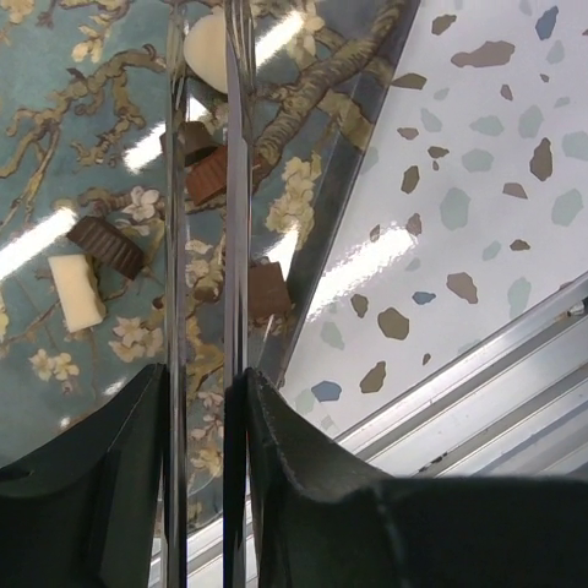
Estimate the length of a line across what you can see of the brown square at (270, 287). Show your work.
Real span ≈ 2.5 cm
Opposite edges: (270, 262), (270, 315)
Span in the image = 315 - 262 = 53 px
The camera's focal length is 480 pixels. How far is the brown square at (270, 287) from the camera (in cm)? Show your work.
Depth = focal length * real span / span in the image = 480 * 2.5 / 53 = 22.6 cm
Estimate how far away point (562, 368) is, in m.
0.25
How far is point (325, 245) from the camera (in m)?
0.23
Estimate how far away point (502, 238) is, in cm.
24.4
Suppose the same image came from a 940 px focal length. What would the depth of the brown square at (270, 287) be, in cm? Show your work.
Depth = focal length * real span / span in the image = 940 * 2.5 / 53 = 44.3 cm
